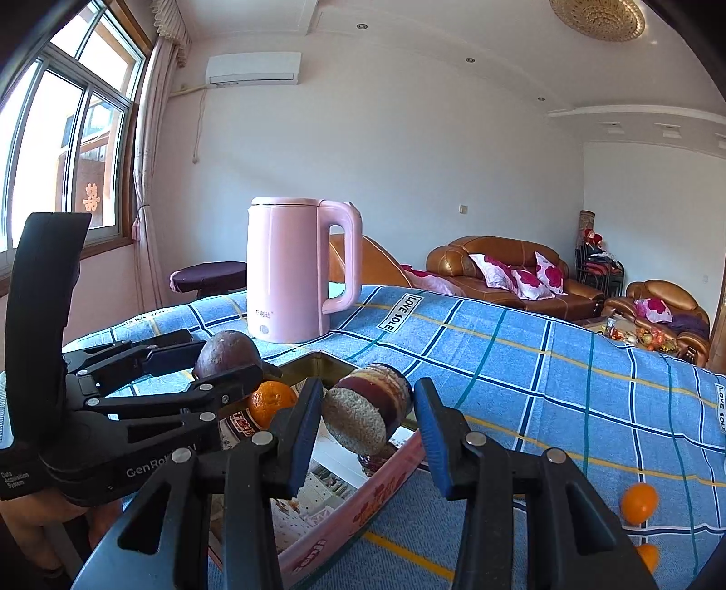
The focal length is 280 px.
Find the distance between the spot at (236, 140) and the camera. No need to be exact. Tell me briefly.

1.8 metres or so.

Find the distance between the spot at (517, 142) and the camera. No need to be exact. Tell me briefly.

2.5 metres or so.

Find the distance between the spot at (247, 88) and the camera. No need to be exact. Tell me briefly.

1.6 metres or so.

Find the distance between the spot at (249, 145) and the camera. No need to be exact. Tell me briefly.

1.8 metres or so.

